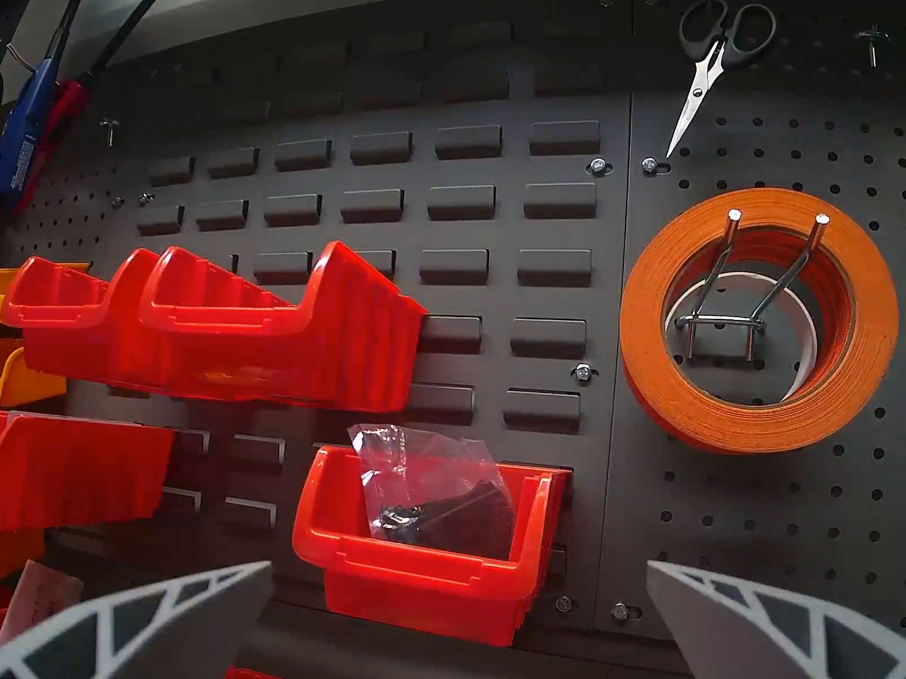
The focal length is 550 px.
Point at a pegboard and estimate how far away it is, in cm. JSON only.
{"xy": [513, 84], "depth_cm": 40.8}
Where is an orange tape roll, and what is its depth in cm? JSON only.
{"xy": [851, 283], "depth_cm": 21.3}
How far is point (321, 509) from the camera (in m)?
0.236
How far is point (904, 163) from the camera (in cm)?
32.8
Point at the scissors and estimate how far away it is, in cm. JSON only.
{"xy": [715, 53], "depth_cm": 31.6}
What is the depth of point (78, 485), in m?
0.357
